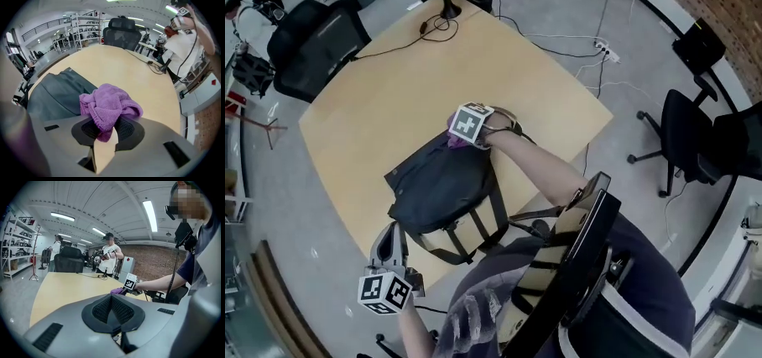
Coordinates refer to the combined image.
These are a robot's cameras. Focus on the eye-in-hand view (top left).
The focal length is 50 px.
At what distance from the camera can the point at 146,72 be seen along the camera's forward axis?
29.9 centimetres

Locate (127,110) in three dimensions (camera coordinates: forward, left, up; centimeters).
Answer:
(8.9, -3.3, -4.4)

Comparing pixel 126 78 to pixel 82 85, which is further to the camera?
pixel 126 78

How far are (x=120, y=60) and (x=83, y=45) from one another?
333.3 centimetres

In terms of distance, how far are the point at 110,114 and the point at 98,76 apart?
208 mm

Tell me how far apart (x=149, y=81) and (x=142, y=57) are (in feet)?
1.189

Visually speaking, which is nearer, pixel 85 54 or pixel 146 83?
pixel 146 83

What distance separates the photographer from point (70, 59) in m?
0.361

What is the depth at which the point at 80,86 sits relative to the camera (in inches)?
7.50

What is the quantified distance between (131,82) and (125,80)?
3.1 centimetres

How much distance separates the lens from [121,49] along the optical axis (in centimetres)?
53.9

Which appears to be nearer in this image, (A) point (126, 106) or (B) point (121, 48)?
(A) point (126, 106)

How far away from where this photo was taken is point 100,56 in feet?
1.242

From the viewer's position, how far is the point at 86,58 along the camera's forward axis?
36.3 cm

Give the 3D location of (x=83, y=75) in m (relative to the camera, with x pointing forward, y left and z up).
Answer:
(0.246, 0.132, 0.055)

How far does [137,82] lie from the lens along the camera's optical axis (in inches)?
9.59

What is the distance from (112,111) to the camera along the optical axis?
7.9 cm
